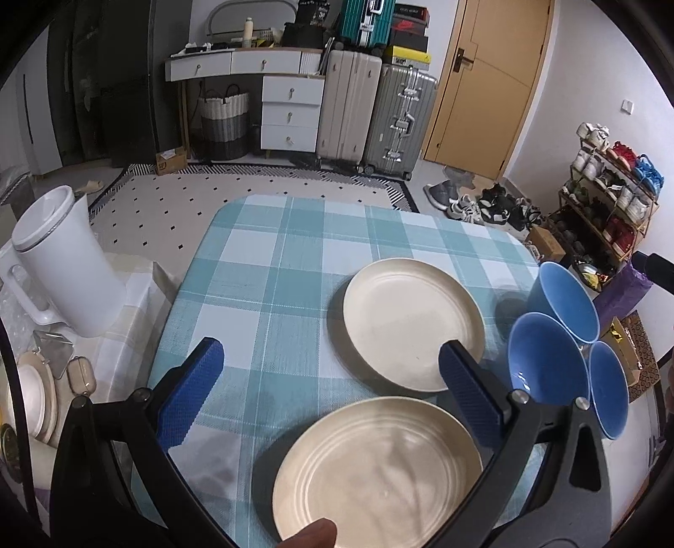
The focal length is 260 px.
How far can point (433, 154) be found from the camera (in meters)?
2.409

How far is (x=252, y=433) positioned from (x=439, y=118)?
9.017 feet

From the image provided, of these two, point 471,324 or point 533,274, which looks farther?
point 533,274

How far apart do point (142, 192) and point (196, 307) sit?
1.705 m

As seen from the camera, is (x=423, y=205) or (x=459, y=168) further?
(x=459, y=168)

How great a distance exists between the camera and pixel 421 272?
0.448 meters

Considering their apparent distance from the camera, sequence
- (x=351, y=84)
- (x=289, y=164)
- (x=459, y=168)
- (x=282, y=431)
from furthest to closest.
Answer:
1. (x=459, y=168)
2. (x=289, y=164)
3. (x=351, y=84)
4. (x=282, y=431)

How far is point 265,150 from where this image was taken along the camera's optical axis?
1.918m

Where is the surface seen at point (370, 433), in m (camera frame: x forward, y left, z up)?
(0.258, -0.049, -0.197)

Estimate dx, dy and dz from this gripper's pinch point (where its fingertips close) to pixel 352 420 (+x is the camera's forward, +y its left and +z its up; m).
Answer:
(0.124, -0.026, -0.140)

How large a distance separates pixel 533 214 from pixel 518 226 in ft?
1.074

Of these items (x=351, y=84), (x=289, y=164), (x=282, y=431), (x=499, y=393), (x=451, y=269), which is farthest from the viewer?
(x=289, y=164)

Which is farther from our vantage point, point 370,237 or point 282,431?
point 370,237

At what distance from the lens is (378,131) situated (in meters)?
1.680

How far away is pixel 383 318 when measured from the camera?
0.388 metres

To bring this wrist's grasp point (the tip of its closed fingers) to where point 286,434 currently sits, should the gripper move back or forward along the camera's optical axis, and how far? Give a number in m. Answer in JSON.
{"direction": "forward", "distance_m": 0.124}

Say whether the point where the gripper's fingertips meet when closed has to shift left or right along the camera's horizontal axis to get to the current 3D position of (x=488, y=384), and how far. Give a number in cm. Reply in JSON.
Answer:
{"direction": "right", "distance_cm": 5.9}

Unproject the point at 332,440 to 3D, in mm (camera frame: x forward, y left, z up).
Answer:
(243, -3, -195)

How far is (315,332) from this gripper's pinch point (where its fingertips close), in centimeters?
23.8

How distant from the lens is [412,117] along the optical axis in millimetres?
1574

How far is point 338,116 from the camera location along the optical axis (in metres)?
1.617

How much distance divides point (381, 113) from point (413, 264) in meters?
1.573

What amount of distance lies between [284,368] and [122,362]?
0.348 metres

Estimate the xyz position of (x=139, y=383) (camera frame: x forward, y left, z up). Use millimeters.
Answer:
(398, 405, -250)

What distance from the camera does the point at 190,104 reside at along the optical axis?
168.7 cm

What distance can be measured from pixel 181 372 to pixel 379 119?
6.318ft

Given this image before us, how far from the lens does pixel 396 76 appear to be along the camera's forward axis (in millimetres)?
1356
